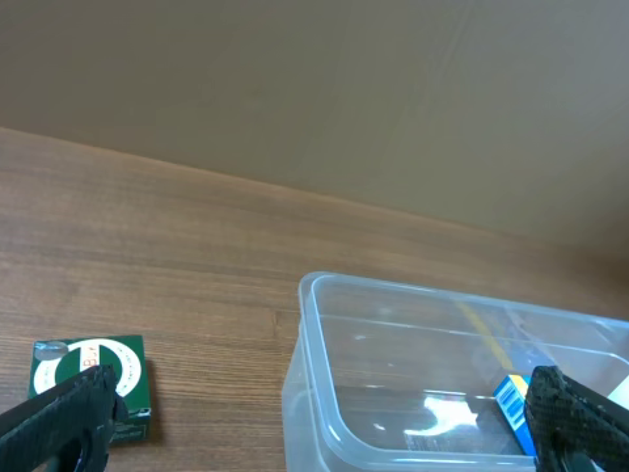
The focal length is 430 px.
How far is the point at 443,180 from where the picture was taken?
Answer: ~638 millimeters
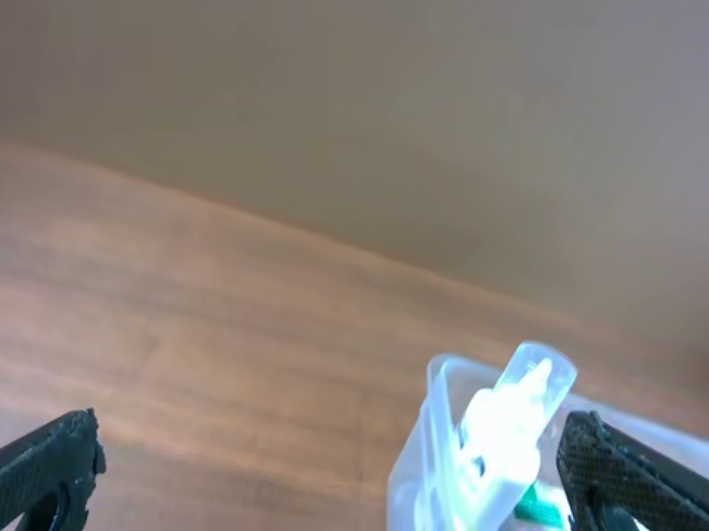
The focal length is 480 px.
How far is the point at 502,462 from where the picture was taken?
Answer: ~227 millimeters
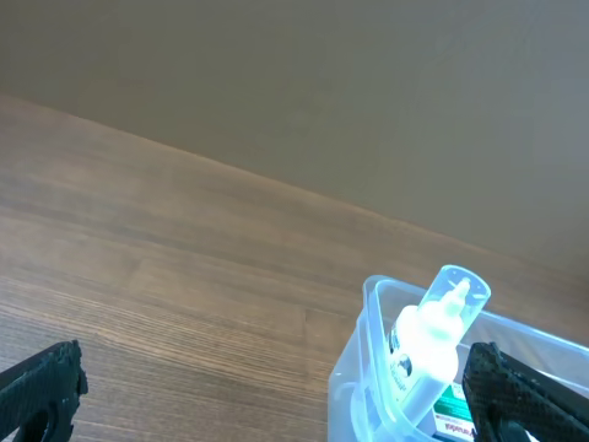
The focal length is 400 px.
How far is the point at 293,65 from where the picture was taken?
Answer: ~525 millimeters
